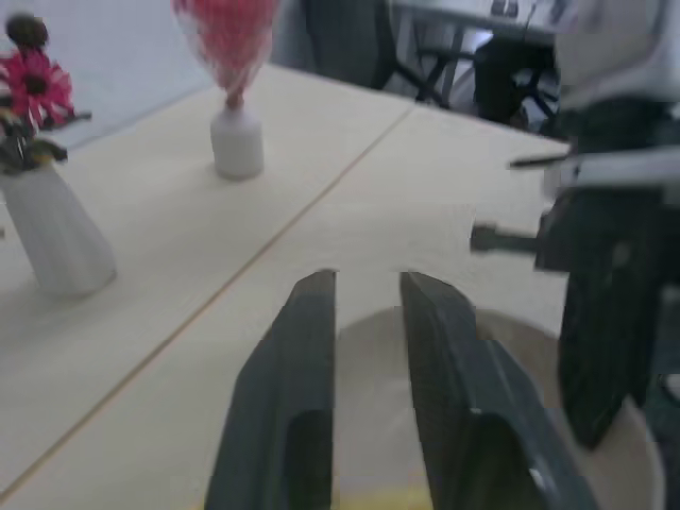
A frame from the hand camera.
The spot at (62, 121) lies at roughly 0.300 metres from the camera.
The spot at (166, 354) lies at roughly 0.348 metres from the camera.
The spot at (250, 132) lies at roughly 0.506 metres from the camera.
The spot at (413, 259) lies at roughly 0.435 metres from the camera.
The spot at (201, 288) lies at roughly 0.400 metres from the camera.
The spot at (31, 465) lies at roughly 0.279 metres from the camera.
